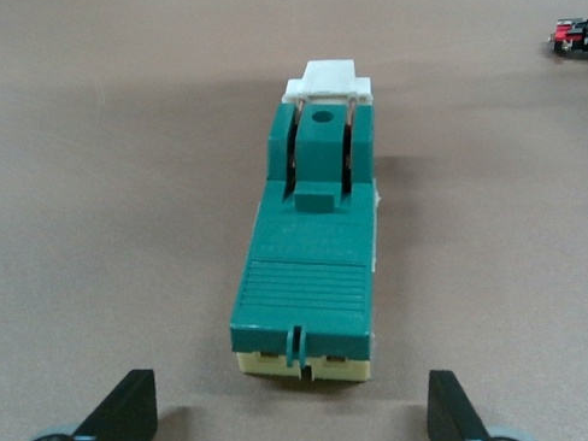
Relative to the camera, the point at (x=89, y=36) sits at a depth of 389 millimeters.
A straight line from the point at (x=89, y=36) to the cream lever at pixel (x=329, y=81) would be 272 millimeters long.
The estimated depth of the point at (x=466, y=418) from the camera is 117 millimeters.
Of the point at (x=447, y=153) and the cream lever at pixel (x=329, y=81), the one nearer the lens is the cream lever at pixel (x=329, y=81).
The photo places the point at (x=506, y=134) at a depth of 252 millimeters.
Between the point at (x=492, y=234) and the point at (x=324, y=36), the greater distance from the camera belongs to the point at (x=324, y=36).
The camera sees the point at (x=95, y=298) at a depth of 191 millimeters.
